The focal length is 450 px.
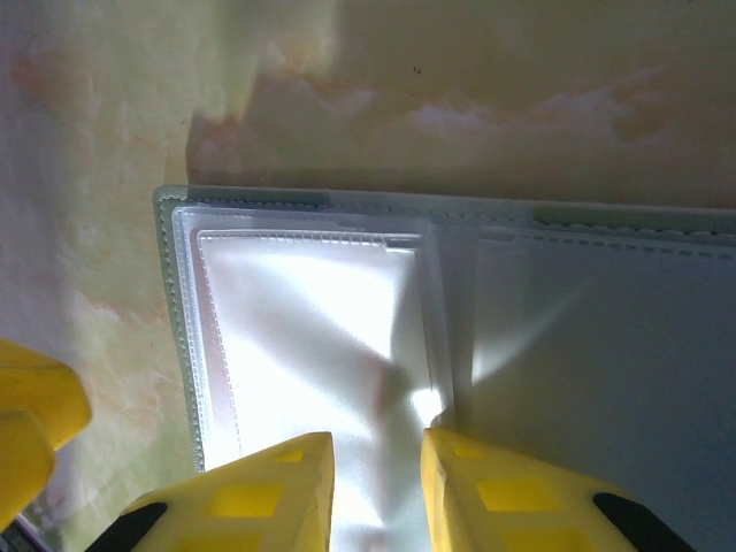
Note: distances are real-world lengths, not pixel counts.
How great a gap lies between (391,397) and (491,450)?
0.024m

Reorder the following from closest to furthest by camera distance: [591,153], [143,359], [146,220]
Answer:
1. [591,153]
2. [146,220]
3. [143,359]

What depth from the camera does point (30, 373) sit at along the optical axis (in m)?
0.102

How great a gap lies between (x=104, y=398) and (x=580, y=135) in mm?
207

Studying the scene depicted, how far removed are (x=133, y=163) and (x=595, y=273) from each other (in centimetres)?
13.3

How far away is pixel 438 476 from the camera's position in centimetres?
7.6

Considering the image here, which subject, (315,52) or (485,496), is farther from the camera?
(315,52)

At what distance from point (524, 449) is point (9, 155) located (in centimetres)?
22.5

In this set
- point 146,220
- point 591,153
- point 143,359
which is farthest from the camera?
point 143,359

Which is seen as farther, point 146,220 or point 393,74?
point 146,220

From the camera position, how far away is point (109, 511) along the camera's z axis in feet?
0.727

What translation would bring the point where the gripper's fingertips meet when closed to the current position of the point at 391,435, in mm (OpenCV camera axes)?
(3, -2, 4)

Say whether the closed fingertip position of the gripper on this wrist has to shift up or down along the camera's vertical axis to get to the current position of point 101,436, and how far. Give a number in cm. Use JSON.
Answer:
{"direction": "down", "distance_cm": 3.7}

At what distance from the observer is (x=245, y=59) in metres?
0.103

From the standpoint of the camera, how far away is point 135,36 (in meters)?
0.123

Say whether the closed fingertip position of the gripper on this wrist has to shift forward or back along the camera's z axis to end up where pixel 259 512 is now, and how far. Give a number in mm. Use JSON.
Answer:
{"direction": "back", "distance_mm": 22}

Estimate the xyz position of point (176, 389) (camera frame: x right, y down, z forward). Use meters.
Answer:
(-0.068, 0.039, 0.156)

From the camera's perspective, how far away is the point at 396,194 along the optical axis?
8.8 cm

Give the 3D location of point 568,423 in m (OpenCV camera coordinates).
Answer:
(0.034, 0.025, 0.076)

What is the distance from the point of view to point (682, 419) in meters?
0.066

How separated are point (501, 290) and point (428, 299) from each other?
0.014 metres

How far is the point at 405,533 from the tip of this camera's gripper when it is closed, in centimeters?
2.6

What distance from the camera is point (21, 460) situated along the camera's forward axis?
0.261ft

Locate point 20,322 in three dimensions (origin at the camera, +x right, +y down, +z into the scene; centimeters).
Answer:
(-18.2, 2.4, 22.9)

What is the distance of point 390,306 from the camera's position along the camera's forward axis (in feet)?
0.287

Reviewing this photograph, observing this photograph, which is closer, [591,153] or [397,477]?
[591,153]

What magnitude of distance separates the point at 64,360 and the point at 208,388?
0.399 ft
